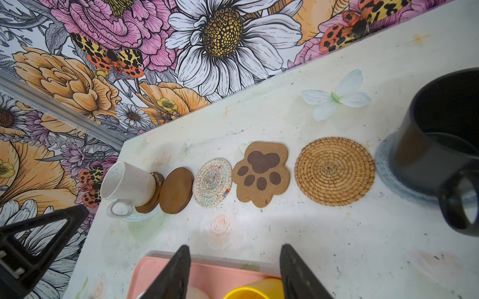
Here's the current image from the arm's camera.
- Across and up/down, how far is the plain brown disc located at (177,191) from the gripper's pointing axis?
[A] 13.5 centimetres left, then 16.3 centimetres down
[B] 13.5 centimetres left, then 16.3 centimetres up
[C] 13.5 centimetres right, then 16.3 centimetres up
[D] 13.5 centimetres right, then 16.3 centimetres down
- A
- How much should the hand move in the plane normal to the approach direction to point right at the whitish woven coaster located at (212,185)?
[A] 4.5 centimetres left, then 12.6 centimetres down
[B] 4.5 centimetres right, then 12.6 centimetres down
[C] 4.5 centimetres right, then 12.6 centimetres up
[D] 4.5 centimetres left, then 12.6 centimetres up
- A
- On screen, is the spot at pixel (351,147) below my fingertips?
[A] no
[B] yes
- A
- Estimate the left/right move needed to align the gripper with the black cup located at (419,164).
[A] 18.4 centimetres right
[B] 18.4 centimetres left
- A
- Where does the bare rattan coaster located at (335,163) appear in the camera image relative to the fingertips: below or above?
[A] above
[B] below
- A
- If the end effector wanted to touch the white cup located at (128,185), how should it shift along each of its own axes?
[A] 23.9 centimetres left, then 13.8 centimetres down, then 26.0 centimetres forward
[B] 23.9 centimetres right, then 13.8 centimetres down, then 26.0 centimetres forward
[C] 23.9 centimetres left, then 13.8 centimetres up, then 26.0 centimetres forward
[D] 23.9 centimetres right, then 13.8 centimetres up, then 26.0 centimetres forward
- A
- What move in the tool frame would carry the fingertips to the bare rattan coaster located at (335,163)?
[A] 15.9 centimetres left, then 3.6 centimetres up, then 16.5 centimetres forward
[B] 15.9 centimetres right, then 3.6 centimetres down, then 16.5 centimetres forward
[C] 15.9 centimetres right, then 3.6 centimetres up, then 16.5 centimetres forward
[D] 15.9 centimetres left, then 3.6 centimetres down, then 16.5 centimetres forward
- B
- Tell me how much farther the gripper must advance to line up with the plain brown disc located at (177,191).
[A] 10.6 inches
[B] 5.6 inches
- A
